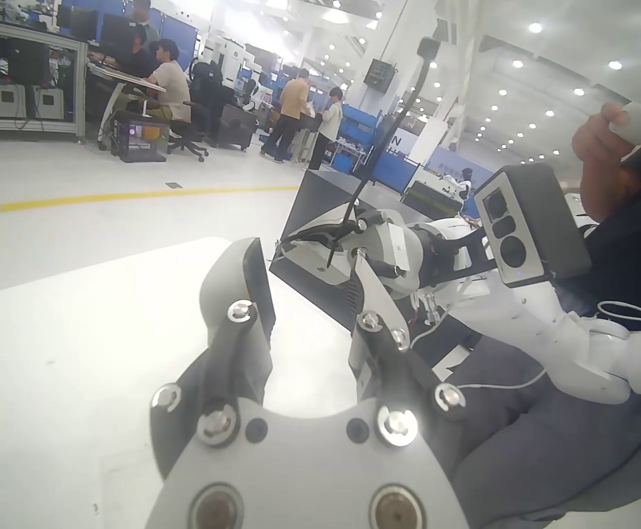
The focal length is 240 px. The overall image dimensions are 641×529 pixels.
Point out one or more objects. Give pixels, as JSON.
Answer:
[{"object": "black zip tie", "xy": [428, 48]}]

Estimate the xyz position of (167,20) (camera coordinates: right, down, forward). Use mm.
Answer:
(-2411, -4113, 3621)

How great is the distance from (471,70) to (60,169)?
299.35 inches

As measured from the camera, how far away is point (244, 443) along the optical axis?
58 mm

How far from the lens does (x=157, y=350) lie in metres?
0.40

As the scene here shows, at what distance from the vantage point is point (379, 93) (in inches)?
207.84

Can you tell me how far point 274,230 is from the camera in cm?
252.6

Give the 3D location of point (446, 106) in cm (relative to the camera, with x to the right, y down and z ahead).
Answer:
(331.3, -392.0, 564.1)

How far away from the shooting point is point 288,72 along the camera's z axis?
15.520 ft

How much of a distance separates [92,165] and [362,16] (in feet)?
20.78

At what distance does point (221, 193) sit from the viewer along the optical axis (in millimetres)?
2735

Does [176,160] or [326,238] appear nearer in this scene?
[326,238]

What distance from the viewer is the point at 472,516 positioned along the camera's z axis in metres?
0.48

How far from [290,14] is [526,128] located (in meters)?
6.30

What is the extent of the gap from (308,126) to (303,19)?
10.435 feet

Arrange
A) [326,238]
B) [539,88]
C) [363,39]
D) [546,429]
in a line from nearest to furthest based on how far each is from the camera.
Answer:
[326,238], [546,429], [539,88], [363,39]

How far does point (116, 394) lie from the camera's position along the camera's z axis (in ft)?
1.07

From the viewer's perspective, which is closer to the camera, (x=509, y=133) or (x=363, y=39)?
(x=363, y=39)
